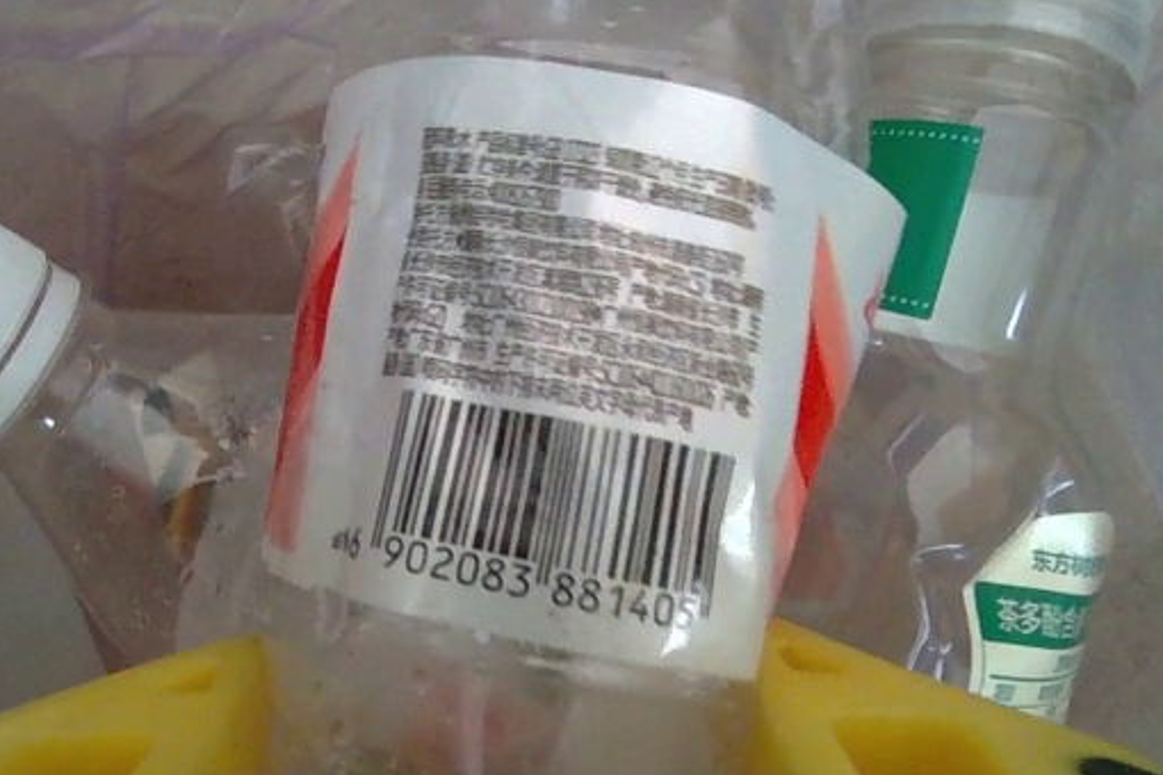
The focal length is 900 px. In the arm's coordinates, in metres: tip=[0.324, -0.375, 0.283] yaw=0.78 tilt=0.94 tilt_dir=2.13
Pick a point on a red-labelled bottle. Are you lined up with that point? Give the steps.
Red-labelled bottle: at (564, 365)
Going straight down, the gripper lands at: (488, 674)
Gap right in the image ≈ -0.006 m (as if seen from straight overhead; perspective puts the point's pixel right of the landing spot)
Gap up in the image ≈ 0.017 m
Image right, in the arm's axes = (cos(yaw), sin(yaw)) = (cos(0.78), sin(0.78)) = (0.711, 0.703)
Image up, in the arm's axes = (-sin(yaw), cos(yaw)) = (-0.703, 0.711)
Move = gap right × image right + gap up × image up = -0.006 × (0.711, 0.703) + 0.017 × (-0.703, 0.711) = (-0.016, 0.008) m
Goal = tip + move = (0.324, -0.375) + (-0.016, 0.008) = (0.308, -0.367) m
Length of the move = √((-0.016)² + 0.008²) = 0.018 m
Lined up (within 0.02 m)? 0.018 < 0.02, so yes
